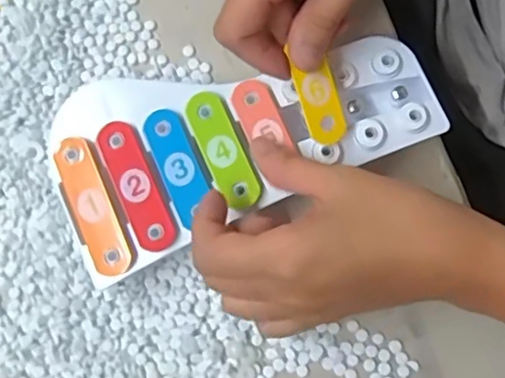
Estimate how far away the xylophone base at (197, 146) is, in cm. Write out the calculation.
Edge pixels: (64, 203), (407, 47)
Actual span ≈ 22.2 cm
Span in pixels = √((407 - 64)² + (203 - 47)²) = 377 px
Focal length ≈ 580 px
Depth = focal length × actual span / span in pixels = 580 × 22.2 / 377 = 34.2 cm
